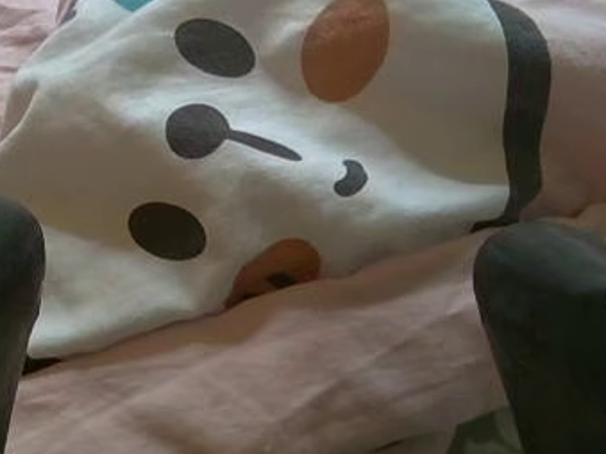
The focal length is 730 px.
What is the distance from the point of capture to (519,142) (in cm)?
21.3

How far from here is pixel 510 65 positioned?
8.23 inches

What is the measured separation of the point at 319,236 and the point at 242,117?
0.136ft

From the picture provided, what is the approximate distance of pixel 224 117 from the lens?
0.686 ft

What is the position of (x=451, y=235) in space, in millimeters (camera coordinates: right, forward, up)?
(41, 210, -2)

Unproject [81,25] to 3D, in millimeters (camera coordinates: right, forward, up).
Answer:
(-76, 239, 69)

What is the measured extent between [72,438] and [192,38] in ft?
0.41

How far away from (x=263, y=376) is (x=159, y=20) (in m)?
0.11

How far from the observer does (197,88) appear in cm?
21.2

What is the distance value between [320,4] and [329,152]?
0.05 metres

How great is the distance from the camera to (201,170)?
20.3cm

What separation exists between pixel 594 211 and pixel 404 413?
0.08m

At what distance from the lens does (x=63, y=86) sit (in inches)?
8.33

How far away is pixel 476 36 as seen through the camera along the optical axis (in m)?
0.21

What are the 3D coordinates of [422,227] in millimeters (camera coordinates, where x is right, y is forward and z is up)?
(33, 208, 0)

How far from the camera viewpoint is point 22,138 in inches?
8.33

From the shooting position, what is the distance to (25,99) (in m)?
0.22

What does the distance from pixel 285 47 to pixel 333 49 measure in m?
0.01
